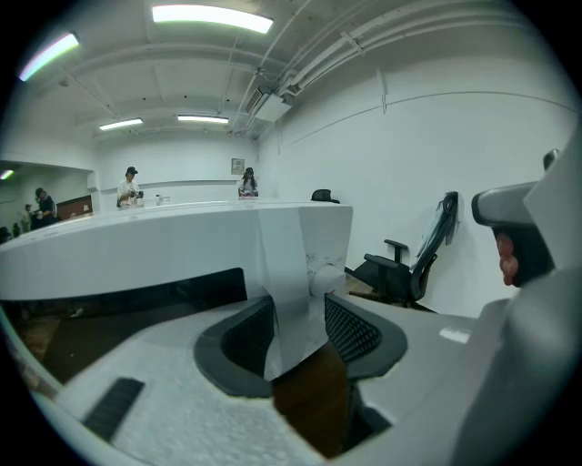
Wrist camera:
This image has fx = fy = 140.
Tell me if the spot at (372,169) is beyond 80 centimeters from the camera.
Yes.
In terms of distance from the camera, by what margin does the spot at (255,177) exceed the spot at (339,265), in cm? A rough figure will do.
Around 452 centimeters.
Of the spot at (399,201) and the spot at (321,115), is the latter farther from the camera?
Yes.
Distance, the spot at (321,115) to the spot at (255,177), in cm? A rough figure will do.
Around 335 centimeters.
